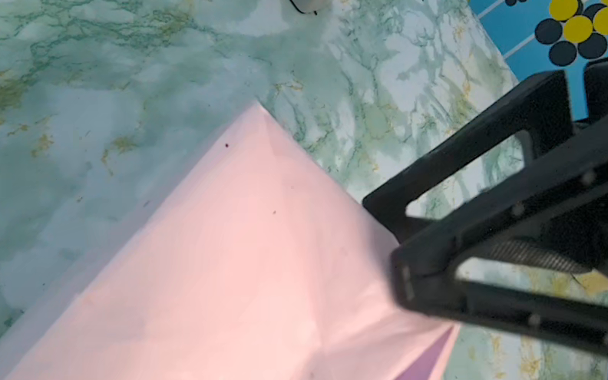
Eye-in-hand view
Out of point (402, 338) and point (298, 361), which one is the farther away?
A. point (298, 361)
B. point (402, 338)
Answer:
B
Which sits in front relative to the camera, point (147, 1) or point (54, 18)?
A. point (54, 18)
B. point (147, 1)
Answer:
A
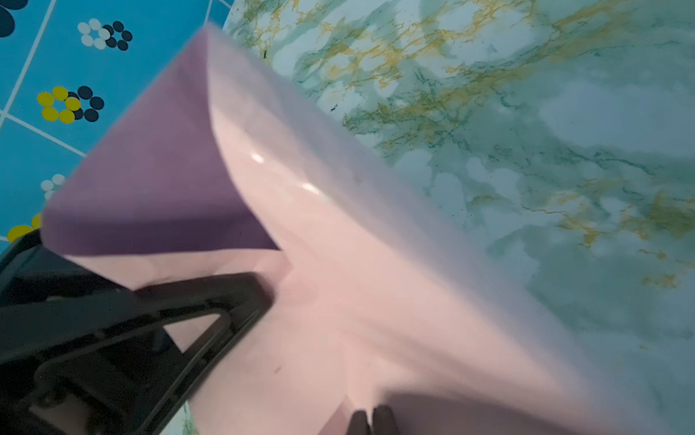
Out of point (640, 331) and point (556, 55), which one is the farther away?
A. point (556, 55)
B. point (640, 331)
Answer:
A
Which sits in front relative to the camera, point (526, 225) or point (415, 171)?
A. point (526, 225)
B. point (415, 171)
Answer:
A
